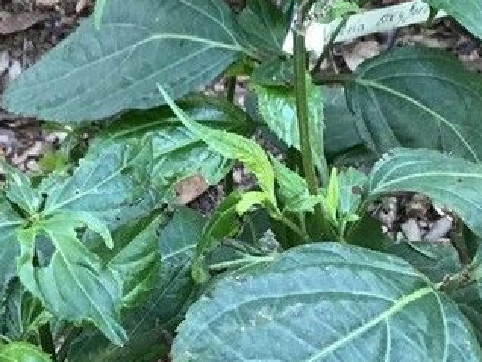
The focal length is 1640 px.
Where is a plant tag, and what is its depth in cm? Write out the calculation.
Position in the image: (361, 24)
Opposite edges: (285, 43), (441, 12)
Size in pixels = sqrt((441 - 285)^2 + (43 - 12)^2) = 159 px
Real size: about 10.8 cm
Depth = focal length * real size / size in pixels = 1640 * 10.8 / 159 = 111.4 cm
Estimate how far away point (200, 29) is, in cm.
106.8
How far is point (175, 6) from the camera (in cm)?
107.7
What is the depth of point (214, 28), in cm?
106.8
